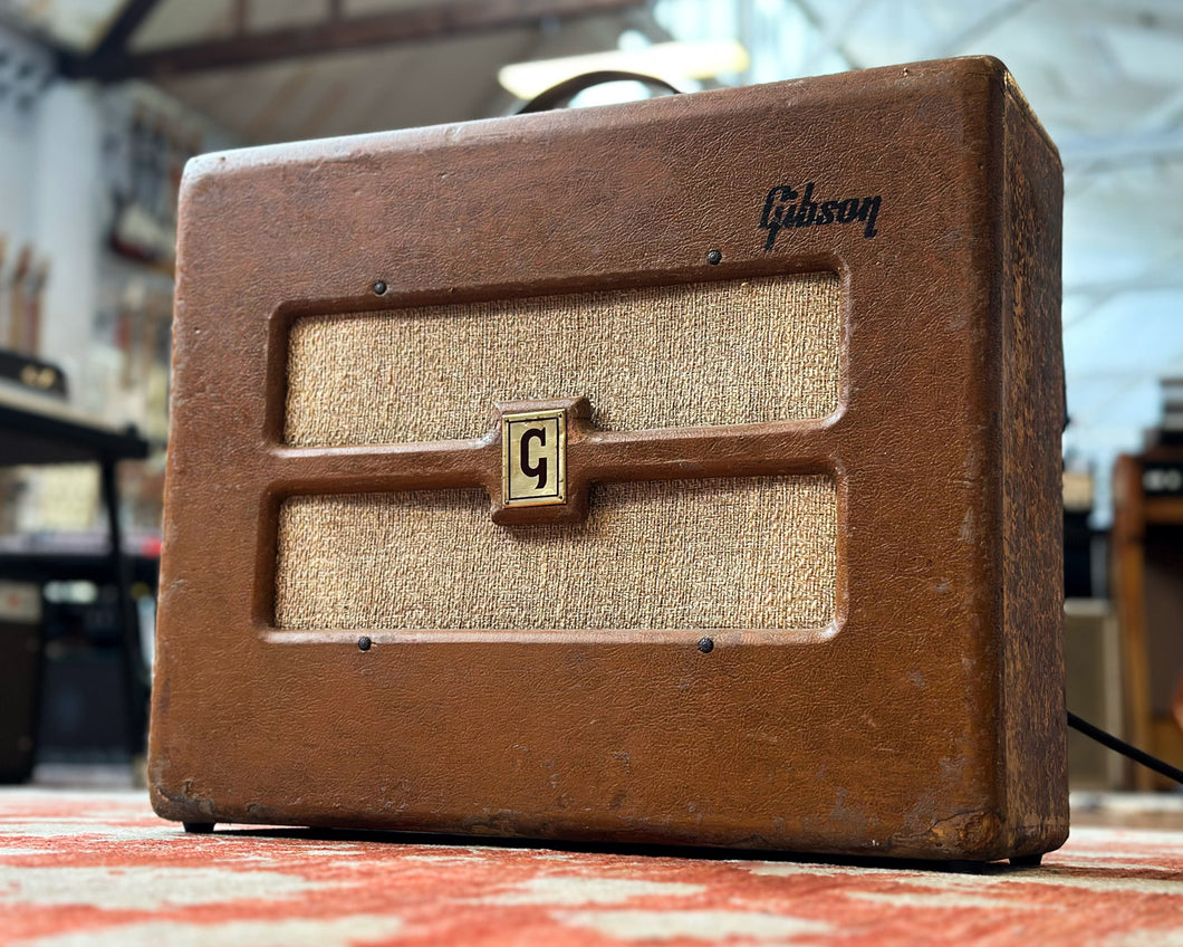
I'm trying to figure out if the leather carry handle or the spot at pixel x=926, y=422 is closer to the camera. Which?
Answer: The spot at pixel x=926, y=422
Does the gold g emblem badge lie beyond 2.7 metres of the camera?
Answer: Nope
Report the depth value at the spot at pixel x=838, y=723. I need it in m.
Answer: 1.18 metres
